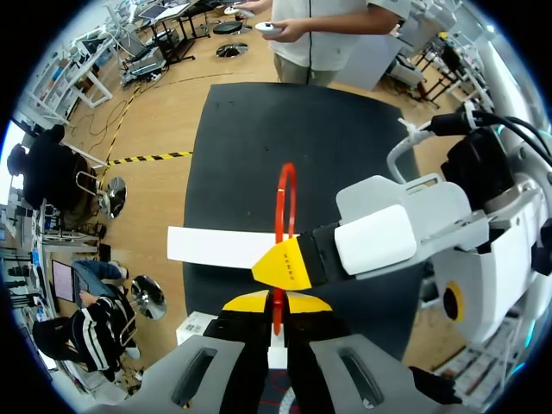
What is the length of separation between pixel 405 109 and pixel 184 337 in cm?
242.5

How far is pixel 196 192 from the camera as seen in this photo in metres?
0.414

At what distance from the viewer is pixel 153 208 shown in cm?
115.1

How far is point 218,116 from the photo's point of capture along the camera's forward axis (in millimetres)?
444

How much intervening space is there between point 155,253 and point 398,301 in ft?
4.788

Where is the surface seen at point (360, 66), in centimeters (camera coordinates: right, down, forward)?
(71.2, -130.3, 111.7)

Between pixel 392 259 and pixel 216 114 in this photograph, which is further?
pixel 216 114

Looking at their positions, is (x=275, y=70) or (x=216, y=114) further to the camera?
(x=275, y=70)

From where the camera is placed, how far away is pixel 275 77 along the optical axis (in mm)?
1350

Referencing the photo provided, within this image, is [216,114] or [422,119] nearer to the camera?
[216,114]

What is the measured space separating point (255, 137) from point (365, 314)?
556 millimetres

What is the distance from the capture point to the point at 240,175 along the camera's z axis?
427 mm

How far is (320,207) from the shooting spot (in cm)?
43.0

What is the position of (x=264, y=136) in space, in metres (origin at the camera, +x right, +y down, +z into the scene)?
(-0.041, -0.198, 0.444)

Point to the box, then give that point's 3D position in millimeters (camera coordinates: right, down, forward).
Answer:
[220, 247], at (-102, 59, 297)

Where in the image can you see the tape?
[279, 216]

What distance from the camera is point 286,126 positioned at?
45.3cm

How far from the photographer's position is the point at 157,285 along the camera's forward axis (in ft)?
3.542

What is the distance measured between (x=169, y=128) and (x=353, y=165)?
150.6cm
